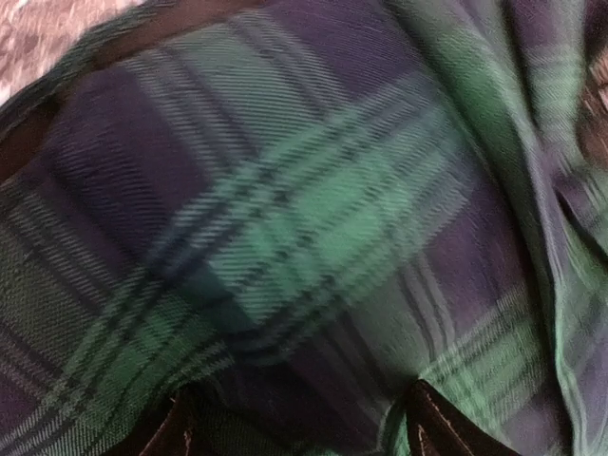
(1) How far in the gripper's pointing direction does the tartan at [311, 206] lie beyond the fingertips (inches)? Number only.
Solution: 0.6
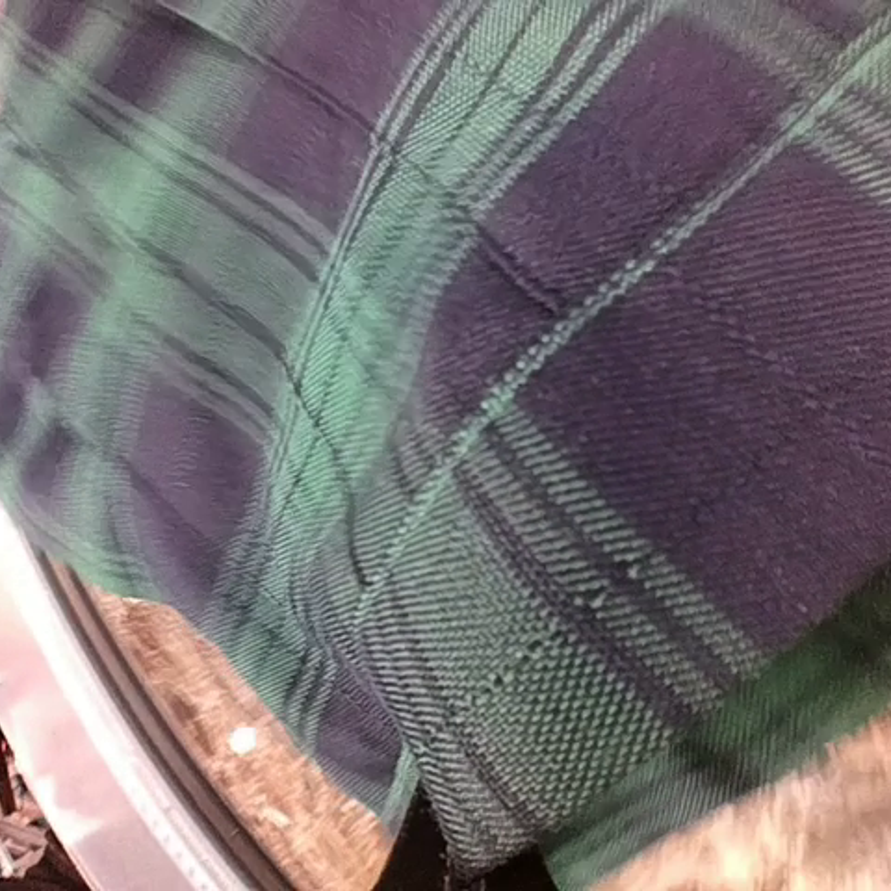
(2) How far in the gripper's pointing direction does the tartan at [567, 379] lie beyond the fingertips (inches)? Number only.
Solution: 1.4
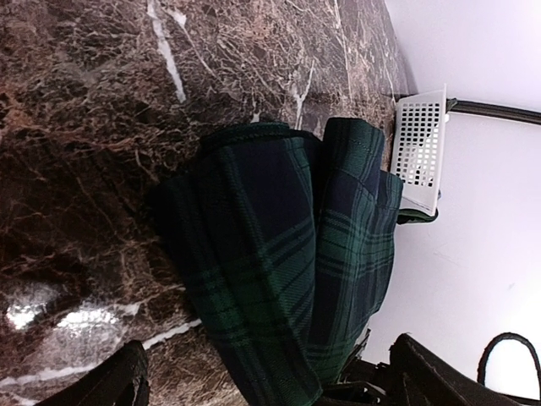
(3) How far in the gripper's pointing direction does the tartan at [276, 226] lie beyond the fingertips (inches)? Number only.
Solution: 1.7
